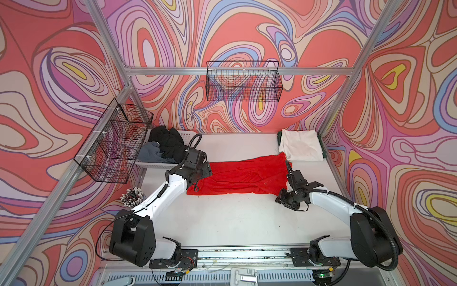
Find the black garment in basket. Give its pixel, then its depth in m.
(172, 146), 1.005 m
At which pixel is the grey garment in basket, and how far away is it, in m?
(150, 152), 1.007 m
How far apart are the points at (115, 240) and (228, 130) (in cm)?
96.5
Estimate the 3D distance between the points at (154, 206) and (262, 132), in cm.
96.4
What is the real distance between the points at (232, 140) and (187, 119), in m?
0.348
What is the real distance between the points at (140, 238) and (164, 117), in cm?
91.6
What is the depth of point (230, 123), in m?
1.233
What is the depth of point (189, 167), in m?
0.664
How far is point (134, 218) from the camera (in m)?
0.447
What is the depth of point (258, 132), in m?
1.282
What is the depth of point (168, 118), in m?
1.189
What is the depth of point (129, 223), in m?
0.463
